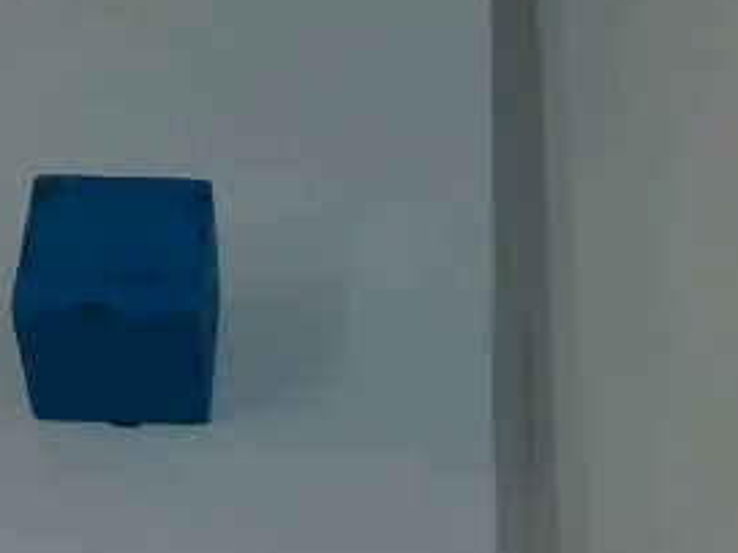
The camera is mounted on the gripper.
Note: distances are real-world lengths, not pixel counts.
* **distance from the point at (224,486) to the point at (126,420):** 3.4 centimeters
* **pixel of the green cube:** can't see any green cube
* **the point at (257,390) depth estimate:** 47.0 centimeters
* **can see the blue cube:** YES
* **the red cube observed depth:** red cube not found
